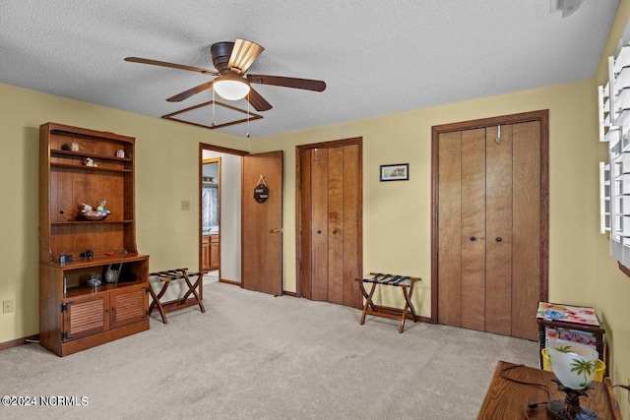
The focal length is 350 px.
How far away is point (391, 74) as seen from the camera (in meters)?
2.84

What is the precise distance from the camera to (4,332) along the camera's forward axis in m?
3.07

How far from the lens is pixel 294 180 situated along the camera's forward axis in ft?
16.1

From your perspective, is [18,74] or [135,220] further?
[135,220]

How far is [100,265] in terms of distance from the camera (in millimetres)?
3307

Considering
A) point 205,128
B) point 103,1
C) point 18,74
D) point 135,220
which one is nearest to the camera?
point 103,1

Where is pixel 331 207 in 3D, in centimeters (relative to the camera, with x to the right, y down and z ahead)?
(21, -4, 458)

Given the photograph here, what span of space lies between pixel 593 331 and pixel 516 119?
1.94m

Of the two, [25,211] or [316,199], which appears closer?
[25,211]

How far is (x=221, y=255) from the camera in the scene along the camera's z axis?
19.5ft

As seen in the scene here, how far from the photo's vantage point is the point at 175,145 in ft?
14.4

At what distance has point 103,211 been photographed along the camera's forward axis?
3.48 m

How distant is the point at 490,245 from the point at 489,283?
380 millimetres

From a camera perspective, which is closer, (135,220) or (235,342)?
(235,342)

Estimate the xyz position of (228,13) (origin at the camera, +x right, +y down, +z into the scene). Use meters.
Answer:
(-0.48, -1.11, 1.96)

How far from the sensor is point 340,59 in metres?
2.56

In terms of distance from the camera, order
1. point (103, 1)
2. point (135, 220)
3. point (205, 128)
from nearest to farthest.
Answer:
point (103, 1) < point (135, 220) < point (205, 128)

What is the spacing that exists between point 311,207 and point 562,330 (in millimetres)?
3058

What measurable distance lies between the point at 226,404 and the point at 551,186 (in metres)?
3.18

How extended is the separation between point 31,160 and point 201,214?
1.92 metres

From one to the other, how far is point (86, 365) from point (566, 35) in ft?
13.7

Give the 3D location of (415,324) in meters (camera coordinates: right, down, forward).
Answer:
(1.08, 1.22, 3.73)

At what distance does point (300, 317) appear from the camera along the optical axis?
13.0ft
